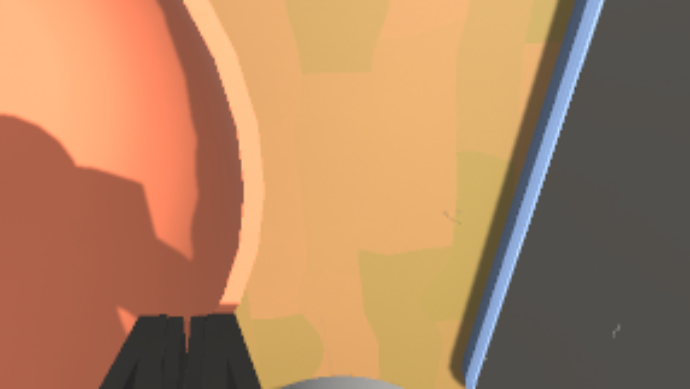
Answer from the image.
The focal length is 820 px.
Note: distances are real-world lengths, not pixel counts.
Pixel (x=452, y=59) and pixel (x=394, y=32) sit about 0.5 in from each other.
Going straight from pixel (x=454, y=78) to pixel (x=430, y=291) covers 2.1 in.
The nearer to the camera, of pixel (x=430, y=291) and pixel (x=10, y=13), is pixel (x=10, y=13).
Comparing pixel (x=529, y=143) with pixel (x=252, y=240), the object at greater depth is pixel (x=529, y=143).
Looking through the camera, pixel (x=452, y=59) is about 6.0 in away.
Pixel (x=454, y=78) sits 6.1 in from the camera.
The z-distance from the camera to pixel (x=394, y=32) is 5.9 in.
